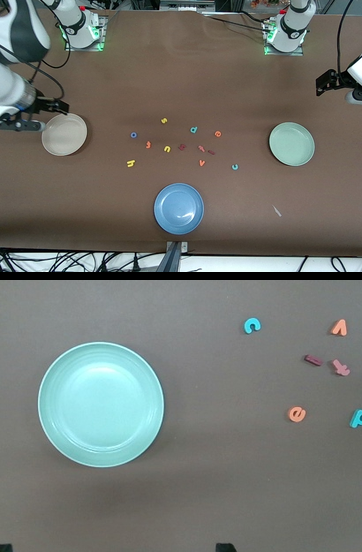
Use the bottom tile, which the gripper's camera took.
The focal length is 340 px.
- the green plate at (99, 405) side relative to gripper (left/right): Left
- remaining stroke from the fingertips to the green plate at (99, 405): 40 cm
